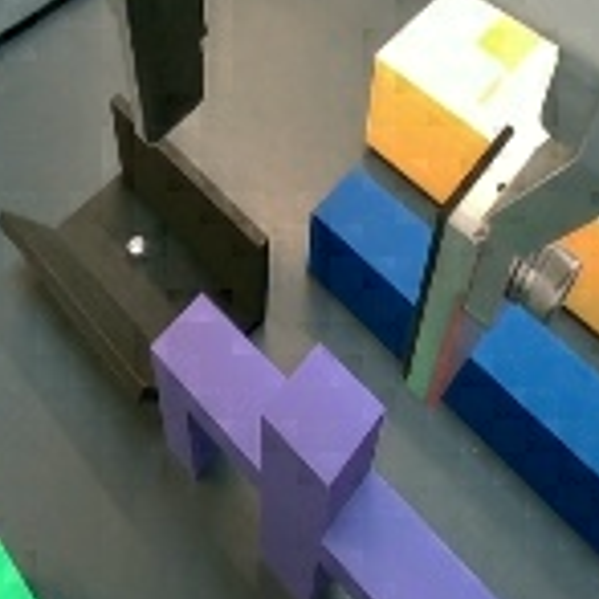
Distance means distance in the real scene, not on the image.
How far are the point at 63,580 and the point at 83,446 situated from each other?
5.2 centimetres

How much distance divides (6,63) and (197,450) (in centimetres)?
28.6

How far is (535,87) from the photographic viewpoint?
0.383 metres

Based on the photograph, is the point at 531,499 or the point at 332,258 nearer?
the point at 531,499

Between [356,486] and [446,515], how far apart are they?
0.092 metres

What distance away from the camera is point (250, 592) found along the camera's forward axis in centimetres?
28.2

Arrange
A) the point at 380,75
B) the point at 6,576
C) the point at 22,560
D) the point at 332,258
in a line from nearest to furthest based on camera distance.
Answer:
the point at 6,576 < the point at 22,560 < the point at 332,258 < the point at 380,75

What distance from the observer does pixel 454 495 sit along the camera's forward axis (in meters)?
0.313

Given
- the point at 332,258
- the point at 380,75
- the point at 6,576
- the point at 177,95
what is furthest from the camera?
the point at 380,75

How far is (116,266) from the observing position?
35.8cm

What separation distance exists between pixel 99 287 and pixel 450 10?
0.249 m

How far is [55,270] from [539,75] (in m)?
0.288

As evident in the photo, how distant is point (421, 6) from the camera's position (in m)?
0.505

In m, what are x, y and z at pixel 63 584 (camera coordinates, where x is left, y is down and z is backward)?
(0.108, 0.098, -0.277)

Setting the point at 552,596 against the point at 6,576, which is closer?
the point at 6,576

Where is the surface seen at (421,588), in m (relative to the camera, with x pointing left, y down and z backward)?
(-0.042, 0.076, -0.220)

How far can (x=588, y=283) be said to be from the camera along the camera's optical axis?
35.0 centimetres

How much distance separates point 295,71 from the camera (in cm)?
45.8

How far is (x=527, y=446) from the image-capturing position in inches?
12.05

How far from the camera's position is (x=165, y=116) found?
0.165 m

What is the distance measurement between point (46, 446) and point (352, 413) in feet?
0.573

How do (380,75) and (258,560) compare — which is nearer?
(258,560)

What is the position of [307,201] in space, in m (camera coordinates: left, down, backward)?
(-0.004, -0.045, -0.399)
